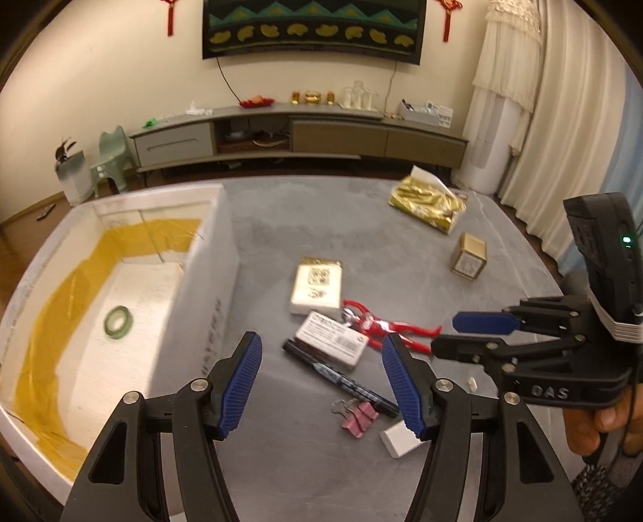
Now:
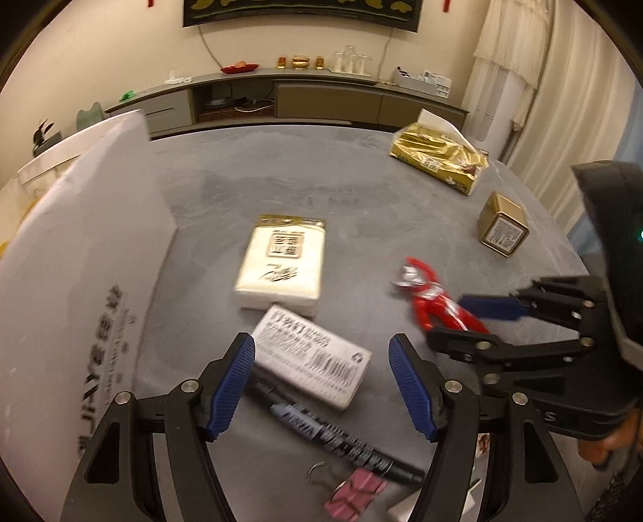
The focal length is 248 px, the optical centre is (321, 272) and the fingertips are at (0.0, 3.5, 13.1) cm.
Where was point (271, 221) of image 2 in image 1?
[308, 261]
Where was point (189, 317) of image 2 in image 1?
[259, 319]
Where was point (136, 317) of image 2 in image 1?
[224, 318]
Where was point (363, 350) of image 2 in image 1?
[363, 335]
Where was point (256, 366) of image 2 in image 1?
[303, 344]
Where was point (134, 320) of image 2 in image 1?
[223, 320]
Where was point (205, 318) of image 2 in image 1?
[270, 320]
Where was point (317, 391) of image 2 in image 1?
[338, 356]
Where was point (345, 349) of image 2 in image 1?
[353, 334]
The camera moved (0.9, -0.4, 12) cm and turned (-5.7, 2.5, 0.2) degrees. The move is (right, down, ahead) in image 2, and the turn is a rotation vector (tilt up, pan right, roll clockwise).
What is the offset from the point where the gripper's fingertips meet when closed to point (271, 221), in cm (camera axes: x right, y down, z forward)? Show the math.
Same point in image 1: (308, 261)
Lens distortion: too large to triangulate
Estimated depth ~ 18.1 cm
Right of the camera = (x - centre x) * depth / focal length = (271 - 321) * 18.1 / 248 = -3.6 cm
Down from the camera = (y - centre y) * depth / focal length = (221 - 272) * 18.1 / 248 = -3.7 cm
Offset = (right, down, depth) - fingertips = (-3.6, -3.7, 18.1) - (0.0, 3.5, 13.1) = (-3.6, -7.2, 5.0) cm
Between the fingers? no
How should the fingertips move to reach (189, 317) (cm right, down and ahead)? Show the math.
Same point in image 1: (259, 319)
Lens distortion: too large to triangulate
Estimated depth ~ 15.4 cm
Right of the camera ~ -9.2 cm
Down from the camera ~ 3.2 cm
Offset = (right, down, depth) - fingertips = (-9.2, 3.2, 15.4) - (0.0, 3.5, 13.1) = (-9.2, -0.3, 2.3) cm
Between the fingers? no
